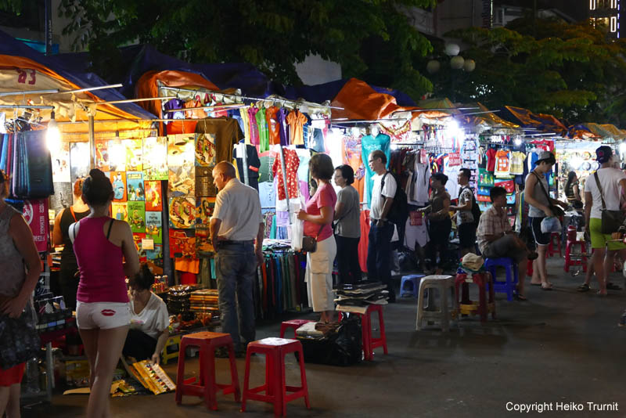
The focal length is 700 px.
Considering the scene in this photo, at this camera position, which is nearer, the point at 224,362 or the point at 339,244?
the point at 224,362

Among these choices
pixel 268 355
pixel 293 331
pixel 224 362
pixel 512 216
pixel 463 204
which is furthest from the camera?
pixel 512 216

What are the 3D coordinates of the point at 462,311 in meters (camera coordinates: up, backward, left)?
(-1.34, -9.07, -1.94)

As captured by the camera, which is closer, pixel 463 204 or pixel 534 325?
pixel 534 325

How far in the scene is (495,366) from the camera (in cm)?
685

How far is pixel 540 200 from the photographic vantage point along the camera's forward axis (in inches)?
439

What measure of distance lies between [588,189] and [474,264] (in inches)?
109

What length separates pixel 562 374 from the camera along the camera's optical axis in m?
6.53

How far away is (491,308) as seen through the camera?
908 cm

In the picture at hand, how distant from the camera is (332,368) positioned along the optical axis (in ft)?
22.6

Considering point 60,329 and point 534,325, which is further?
point 534,325

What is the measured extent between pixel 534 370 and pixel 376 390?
165cm

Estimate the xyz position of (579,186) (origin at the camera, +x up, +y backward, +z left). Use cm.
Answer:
(68, -2116, -810)

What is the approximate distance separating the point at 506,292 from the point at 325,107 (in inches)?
154

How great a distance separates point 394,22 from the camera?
1606 cm

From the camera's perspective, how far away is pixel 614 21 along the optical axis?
5006 centimetres

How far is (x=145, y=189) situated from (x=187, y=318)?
1776 mm

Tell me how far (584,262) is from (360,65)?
6524 millimetres

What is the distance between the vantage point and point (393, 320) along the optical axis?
9.18m

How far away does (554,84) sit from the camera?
2259 cm

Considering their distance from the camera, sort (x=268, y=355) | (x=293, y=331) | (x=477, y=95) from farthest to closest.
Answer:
(x=477, y=95) → (x=293, y=331) → (x=268, y=355)

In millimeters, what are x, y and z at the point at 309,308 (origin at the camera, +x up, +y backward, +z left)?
(-1427, -9945, 50)

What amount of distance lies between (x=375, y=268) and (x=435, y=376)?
3923 mm
